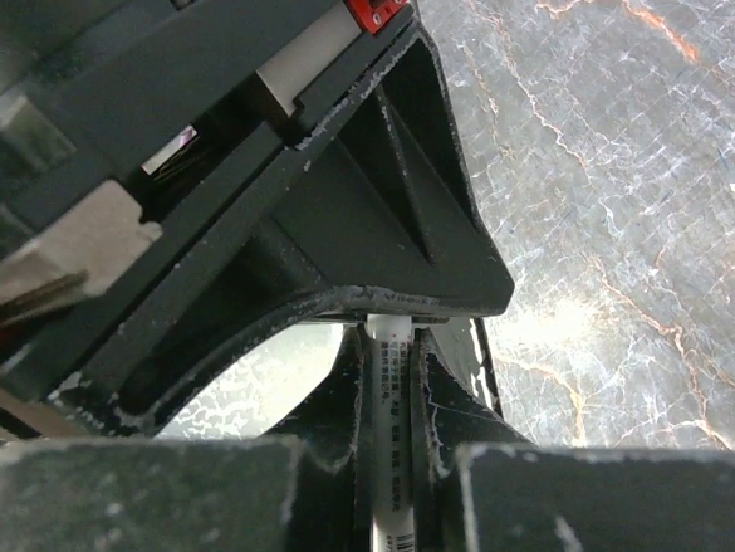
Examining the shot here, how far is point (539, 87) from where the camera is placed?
0.358 meters

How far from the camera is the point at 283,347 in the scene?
478 mm

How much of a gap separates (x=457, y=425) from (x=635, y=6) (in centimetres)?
34.2

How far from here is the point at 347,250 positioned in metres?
0.109

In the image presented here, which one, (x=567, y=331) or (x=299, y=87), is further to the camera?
(x=567, y=331)

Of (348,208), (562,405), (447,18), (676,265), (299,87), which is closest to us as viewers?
(299,87)

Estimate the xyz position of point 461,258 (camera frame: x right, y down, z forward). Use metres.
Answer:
(0.025, -0.005, 0.140)

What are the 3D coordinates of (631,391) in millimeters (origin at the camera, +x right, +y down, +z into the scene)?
(143, 63, 285)

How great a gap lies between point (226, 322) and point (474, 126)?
1.112ft

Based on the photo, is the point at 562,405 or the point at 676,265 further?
the point at 562,405

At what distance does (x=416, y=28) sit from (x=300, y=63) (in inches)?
1.48

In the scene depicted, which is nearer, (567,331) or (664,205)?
(664,205)

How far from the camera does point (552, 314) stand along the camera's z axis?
1.061 ft

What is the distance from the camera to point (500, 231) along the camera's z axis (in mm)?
358

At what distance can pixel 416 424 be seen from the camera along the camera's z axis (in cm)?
8.5

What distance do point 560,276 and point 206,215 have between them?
0.287m

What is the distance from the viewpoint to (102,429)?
6.2 centimetres

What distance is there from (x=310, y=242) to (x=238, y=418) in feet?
1.424

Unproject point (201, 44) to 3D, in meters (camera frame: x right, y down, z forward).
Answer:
(-0.021, -0.029, 0.069)

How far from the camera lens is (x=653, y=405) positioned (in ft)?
0.906

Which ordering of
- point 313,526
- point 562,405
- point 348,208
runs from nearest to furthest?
point 313,526 → point 348,208 → point 562,405

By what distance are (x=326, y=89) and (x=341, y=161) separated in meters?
0.025

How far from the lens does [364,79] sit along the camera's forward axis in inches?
3.92
